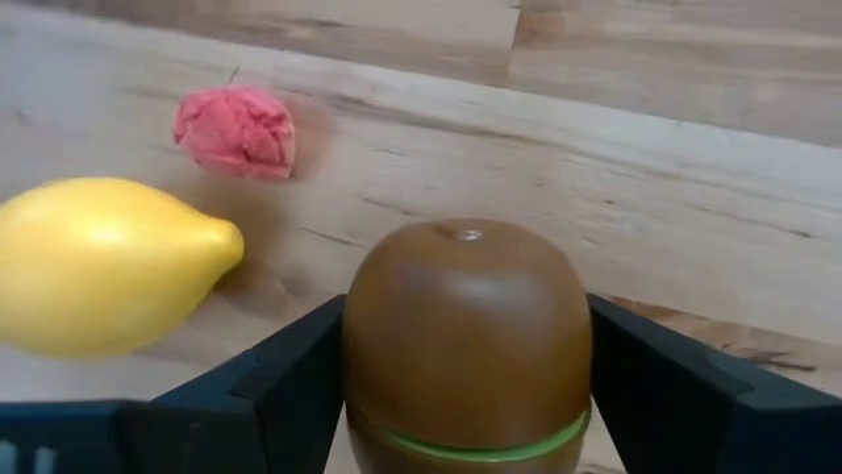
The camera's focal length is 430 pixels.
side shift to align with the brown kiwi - left 0.4 cm
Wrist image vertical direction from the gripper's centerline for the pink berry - up
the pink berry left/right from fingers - left 5.2 cm
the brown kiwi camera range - 7.0 cm
